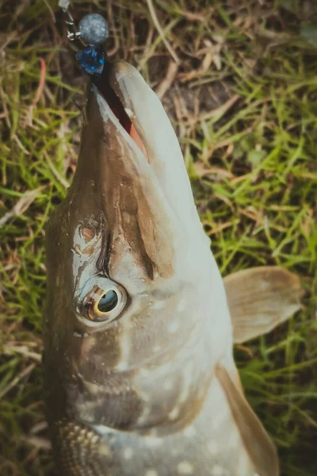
Q: Roughly how far is the fishing lure at pixel <93, 40> from the blue bead at pixel <91, 59> in the actual scene? No need to be exact.
A: I'd say 11 mm.
Q: How far is the pike fish at pixel <147, 309> located from pixel <66, 354>? No need to be exact.
A: Somewhere around 46 mm.
Q: From where this photo was taken, how far away is pixel <303, 46>? No need to be exact.
A: Approximately 406 mm.
Q: Need to know if the fishing lure is further from the camera than pixel <222, 366>.
A: no
